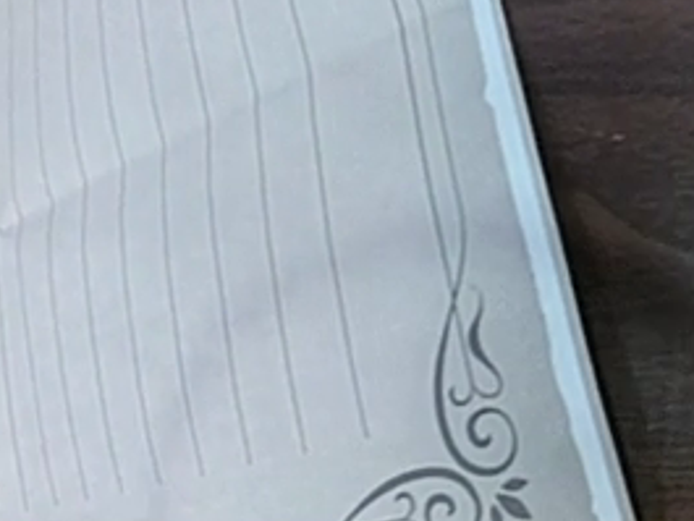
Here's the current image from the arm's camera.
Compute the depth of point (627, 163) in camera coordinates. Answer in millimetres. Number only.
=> 119
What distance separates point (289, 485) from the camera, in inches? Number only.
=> 5.6
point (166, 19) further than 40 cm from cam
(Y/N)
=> N.
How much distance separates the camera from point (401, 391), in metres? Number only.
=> 0.133
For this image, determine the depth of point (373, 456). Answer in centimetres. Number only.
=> 13.5
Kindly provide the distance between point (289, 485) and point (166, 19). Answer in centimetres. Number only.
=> 9.3
